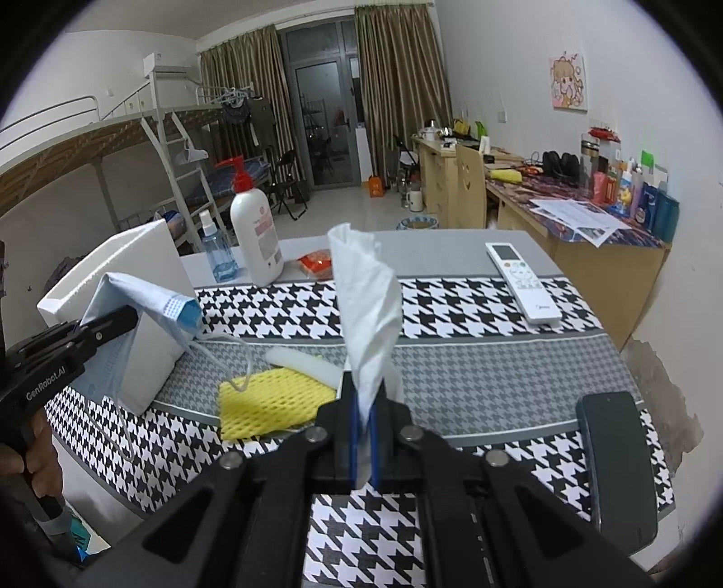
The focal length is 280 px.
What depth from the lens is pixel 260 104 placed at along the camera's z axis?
8.703ft

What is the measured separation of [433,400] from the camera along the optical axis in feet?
0.753

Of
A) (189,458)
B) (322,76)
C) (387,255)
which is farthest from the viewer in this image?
(322,76)

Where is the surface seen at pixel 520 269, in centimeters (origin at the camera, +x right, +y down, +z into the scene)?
(21.9, -5.4, 33.8)

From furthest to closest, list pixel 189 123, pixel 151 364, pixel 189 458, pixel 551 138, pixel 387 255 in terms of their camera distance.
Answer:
pixel 189 123 > pixel 551 138 > pixel 387 255 > pixel 151 364 > pixel 189 458

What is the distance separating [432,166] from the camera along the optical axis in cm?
217.3

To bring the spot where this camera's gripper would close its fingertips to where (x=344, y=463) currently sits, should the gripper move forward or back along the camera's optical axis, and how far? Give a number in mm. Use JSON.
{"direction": "back", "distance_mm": 59}

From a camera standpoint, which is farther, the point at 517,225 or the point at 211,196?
the point at 211,196

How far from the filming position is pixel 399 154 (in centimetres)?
288.8

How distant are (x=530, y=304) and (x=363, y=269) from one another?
269 millimetres

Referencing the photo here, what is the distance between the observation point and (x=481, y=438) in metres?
0.193

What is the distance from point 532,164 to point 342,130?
9.984 feet

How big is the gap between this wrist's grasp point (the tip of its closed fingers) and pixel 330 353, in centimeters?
16.5

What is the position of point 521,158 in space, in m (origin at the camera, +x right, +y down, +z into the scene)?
(1.047, -0.986, 1.409)

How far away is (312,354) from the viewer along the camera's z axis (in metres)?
0.291

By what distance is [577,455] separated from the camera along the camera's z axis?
6.12 inches

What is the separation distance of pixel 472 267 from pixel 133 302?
412mm

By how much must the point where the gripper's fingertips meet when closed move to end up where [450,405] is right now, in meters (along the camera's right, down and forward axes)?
(0.076, 0.048, 0.095)

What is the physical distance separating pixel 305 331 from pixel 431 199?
241.8 centimetres

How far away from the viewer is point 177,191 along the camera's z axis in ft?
4.895

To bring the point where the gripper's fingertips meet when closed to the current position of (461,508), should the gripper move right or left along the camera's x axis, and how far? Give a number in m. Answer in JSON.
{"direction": "right", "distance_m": 0.021}

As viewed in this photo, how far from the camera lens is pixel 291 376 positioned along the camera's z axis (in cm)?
25.5

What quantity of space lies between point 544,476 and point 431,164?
2.496 m

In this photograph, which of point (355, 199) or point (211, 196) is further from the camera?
point (355, 199)

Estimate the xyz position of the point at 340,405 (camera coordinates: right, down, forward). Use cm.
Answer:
(-0.8, 3.4, 9.3)

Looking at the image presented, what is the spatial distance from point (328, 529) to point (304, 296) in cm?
29.3
